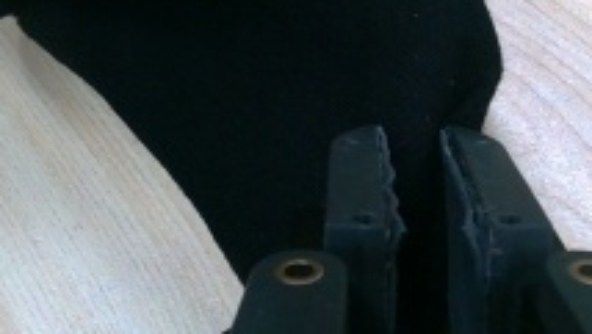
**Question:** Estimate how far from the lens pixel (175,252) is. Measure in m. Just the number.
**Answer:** 0.155

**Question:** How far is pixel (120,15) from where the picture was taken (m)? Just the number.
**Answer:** 0.150

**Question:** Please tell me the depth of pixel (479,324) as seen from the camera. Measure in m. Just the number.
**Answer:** 0.071

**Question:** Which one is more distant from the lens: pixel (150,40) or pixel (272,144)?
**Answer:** pixel (150,40)

